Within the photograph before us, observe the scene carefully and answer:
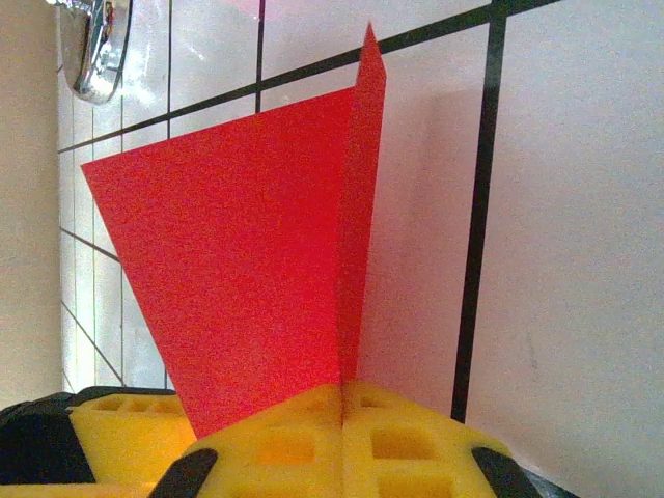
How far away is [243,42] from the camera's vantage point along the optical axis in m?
0.17

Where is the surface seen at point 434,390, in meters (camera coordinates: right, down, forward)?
(0.026, 0.035, 0.105)

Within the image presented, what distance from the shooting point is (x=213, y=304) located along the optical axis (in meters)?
0.11

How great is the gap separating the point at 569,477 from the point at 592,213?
0.05 meters

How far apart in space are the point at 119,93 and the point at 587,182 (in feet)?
1.09

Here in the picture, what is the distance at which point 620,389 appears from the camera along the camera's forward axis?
74 millimetres

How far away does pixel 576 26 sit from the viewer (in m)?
0.08

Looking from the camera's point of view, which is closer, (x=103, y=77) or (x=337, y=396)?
(x=337, y=396)

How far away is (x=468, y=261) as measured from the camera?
96mm

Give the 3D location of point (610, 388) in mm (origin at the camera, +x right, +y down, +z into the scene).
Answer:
(52, 25, 75)

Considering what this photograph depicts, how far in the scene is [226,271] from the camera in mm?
109

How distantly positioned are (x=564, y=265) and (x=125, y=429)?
154mm

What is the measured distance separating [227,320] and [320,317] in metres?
0.03

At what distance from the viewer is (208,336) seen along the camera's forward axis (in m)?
0.11

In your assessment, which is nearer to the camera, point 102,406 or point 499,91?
point 499,91

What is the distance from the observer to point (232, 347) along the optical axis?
0.11 meters

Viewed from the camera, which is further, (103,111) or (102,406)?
(103,111)
